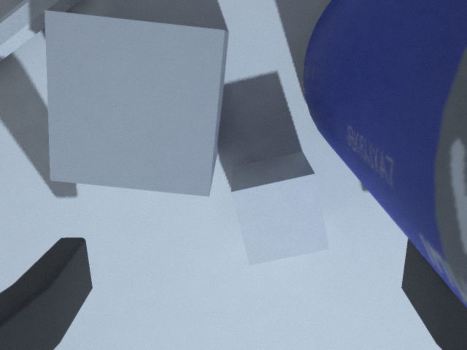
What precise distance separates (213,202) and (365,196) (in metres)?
0.054

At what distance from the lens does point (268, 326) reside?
16.7 centimetres

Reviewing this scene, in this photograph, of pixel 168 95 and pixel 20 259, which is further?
pixel 20 259

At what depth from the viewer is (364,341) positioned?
169 mm

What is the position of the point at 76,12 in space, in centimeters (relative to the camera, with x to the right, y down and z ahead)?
(-4.9, -5.1, 13.2)

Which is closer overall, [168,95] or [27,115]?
[168,95]

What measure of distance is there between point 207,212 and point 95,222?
41 mm

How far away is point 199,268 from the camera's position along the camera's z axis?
15.9 centimetres

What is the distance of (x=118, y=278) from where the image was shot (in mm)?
161

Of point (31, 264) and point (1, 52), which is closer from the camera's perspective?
point (1, 52)

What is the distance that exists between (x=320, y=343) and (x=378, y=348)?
24mm

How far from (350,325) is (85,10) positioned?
0.489 feet

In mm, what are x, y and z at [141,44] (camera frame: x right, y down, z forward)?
(-21, -30, 96)

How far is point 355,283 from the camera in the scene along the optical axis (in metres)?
0.161

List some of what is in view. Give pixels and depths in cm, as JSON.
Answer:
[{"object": "block", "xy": [133, 102], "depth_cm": 10.0}]

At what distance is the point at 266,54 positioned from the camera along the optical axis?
135 millimetres

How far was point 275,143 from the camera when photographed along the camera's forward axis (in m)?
0.144

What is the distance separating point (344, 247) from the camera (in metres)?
0.156
